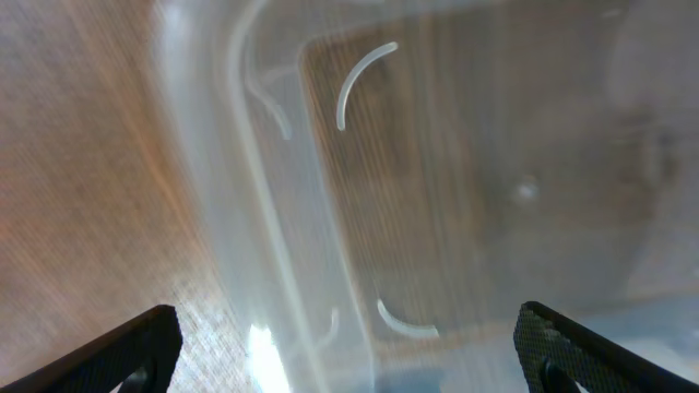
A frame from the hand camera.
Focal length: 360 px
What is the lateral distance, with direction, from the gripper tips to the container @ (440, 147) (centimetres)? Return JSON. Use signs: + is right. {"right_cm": 4.0}
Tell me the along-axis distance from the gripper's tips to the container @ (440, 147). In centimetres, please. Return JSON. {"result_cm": 7.8}
